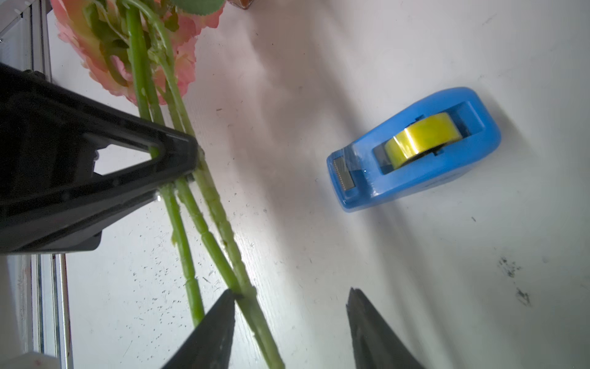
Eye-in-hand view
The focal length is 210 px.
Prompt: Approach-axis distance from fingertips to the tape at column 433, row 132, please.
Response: 7.2 cm.

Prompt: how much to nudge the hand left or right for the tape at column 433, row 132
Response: Right 9.0 cm.

